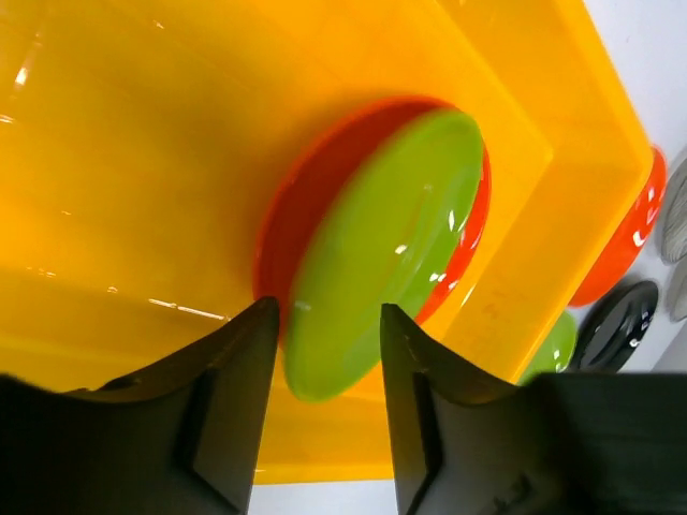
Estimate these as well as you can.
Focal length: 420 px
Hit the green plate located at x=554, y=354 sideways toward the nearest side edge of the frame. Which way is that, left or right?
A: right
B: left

A

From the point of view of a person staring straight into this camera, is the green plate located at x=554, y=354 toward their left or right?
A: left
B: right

A

